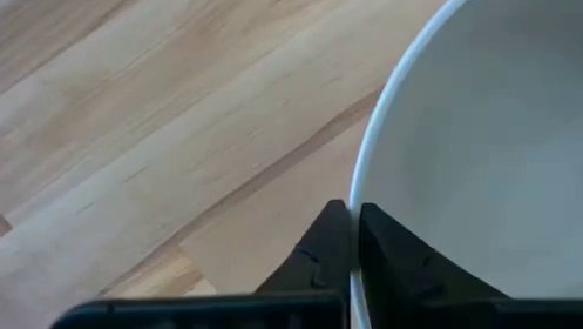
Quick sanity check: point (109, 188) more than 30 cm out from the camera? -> no
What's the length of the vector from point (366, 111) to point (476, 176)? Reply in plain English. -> They're about 5.3 cm apart.
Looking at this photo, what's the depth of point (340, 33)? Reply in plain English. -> About 15.4 cm from the camera.
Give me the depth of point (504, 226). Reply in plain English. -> Maybe 15.3 cm.
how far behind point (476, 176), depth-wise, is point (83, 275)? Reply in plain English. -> Estimated 2.3 cm.
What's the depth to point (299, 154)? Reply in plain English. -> Depth: 16.4 cm.
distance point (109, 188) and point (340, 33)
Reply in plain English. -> Looks like 11.6 cm.
